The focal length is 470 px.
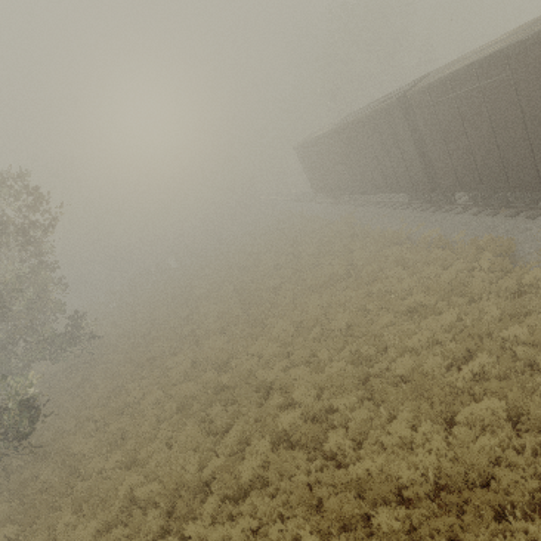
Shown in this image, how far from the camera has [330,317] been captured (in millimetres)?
15447

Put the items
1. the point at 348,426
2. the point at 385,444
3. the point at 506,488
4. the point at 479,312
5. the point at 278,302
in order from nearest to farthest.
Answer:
the point at 506,488 → the point at 385,444 → the point at 348,426 → the point at 479,312 → the point at 278,302

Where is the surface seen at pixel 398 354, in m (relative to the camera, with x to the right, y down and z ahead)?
(3.20, 2.13, 11.51)

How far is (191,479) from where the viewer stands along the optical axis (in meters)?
10.1

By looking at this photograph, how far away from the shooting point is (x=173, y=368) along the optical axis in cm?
1768

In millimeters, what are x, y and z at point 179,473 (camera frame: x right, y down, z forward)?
(-2112, 4746, 10490)

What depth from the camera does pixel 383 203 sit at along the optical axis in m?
27.0

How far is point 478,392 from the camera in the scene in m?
8.33

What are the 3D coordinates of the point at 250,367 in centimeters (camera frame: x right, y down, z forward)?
(-62, 312, 1468)

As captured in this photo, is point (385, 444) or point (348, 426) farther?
point (348, 426)

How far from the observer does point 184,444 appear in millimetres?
12194

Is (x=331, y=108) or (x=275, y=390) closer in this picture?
(x=275, y=390)

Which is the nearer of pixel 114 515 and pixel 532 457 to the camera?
pixel 532 457

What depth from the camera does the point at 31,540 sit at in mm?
10941

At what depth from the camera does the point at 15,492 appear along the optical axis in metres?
14.1

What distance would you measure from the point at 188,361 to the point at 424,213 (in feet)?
39.3

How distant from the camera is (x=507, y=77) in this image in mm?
12237

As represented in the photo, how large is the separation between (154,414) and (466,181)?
42.1 ft

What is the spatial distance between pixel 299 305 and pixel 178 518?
34.5ft

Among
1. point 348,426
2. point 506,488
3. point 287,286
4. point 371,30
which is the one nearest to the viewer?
point 506,488

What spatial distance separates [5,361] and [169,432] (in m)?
12.0

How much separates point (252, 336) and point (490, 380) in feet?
33.1
